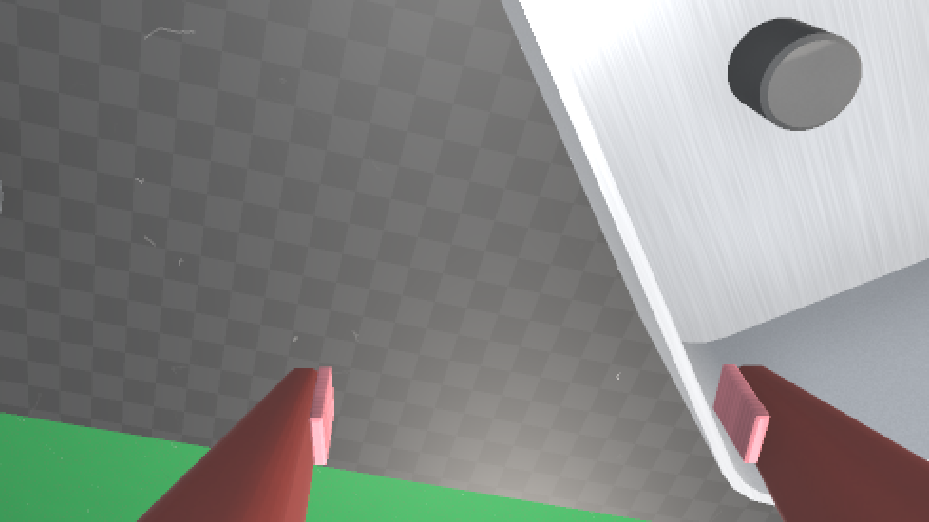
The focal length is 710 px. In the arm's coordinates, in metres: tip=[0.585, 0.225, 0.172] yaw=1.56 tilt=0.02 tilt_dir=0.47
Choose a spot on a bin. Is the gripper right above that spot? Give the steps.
Bin: at (762, 211)
Going straight down, the gripper lands at: (476, 179)
Gap right in the picture: about 0.091 m
Gap up in the picture: about -0.012 m
Picture right, in the arm's axes = (cos(yaw), sin(yaw)) = (cos(1.56), sin(1.56)) = (0.011, 1.000)
Picture up, in the arm's axes = (-sin(yaw), cos(yaw)) = (-1.000, 0.011)
Move = gap right * picture right + gap up * picture up = 0.091 * (0.011, 1.000) + (-0.012) * (-1.000, 0.011) = (0.013, 0.091) m
New position = tip + move = (0.585, 0.225) + (0.013, 0.091) = (0.598, 0.316) m
Length of the move = sqrt(0.013^2 + 0.091^2) = 0.092 m
Lined up (within 0.02 m)? 0.092 >= 0.02, so no
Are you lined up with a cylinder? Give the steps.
Cylinder: at (795, 73)
Going straight down, the gripper lands at: (476, 179)
Gap right in the picture: about 0.078 m
Gap up in the picture: about 0.039 m
Picture right, in the arm's axes = (cos(yaw), sin(yaw)) = (cos(1.56), sin(1.56)) = (0.011, 1.000)
Picture up, in the arm's axes = (-sin(yaw), cos(yaw)) = (-1.000, 0.011)
Move = gap right * picture right + gap up * picture up = 0.078 * (0.011, 1.000) + 0.039 * (-1.000, 0.011) = (-0.038, 0.078) m
New position = tip + move = (0.585, 0.225) + (-0.038, 0.078) = (0.547, 0.303) m
Length of the move = sqrt((-0.038)^2 + 0.078^2) = 0.087 m
Lined up (within 0.02 m)? 0.087 >= 0.02, so no
